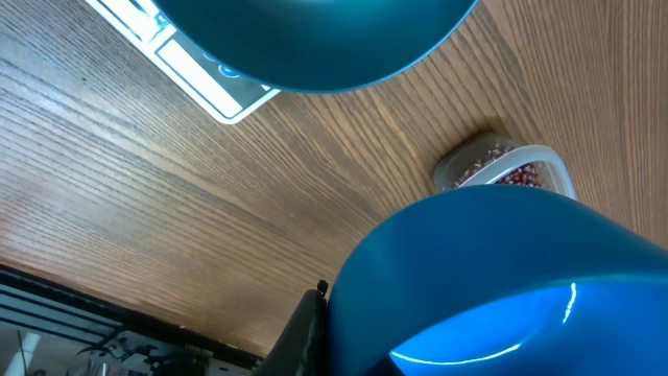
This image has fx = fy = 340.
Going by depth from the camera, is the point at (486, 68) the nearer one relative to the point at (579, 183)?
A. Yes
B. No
A
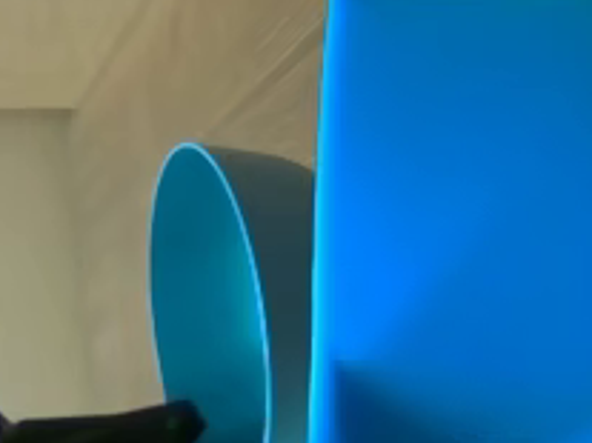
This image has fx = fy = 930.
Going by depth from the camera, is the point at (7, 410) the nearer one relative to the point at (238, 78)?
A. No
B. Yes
A
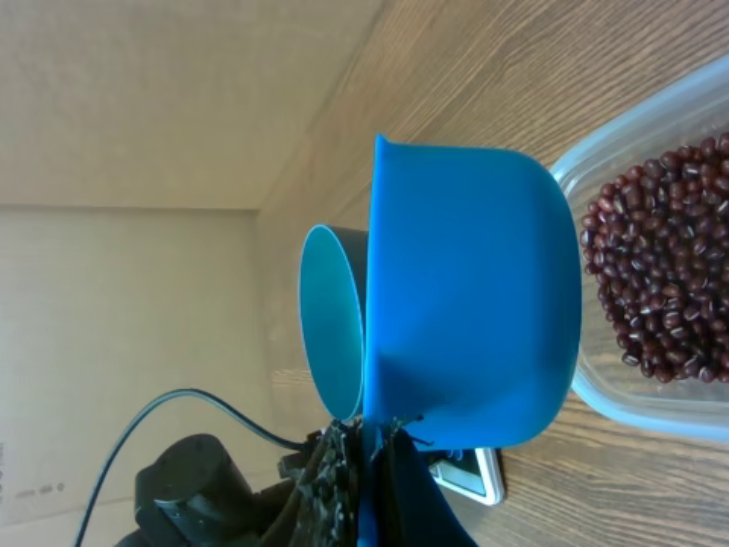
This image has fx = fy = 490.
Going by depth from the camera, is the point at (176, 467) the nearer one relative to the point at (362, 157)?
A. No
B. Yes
B
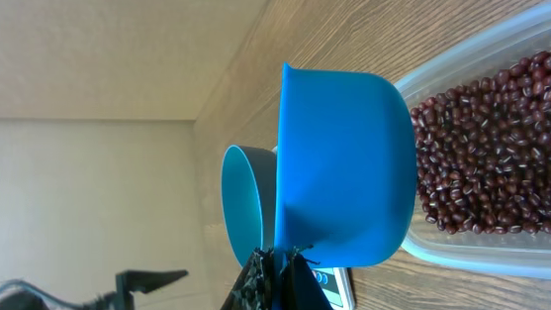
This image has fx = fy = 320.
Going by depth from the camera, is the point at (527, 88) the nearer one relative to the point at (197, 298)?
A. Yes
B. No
A
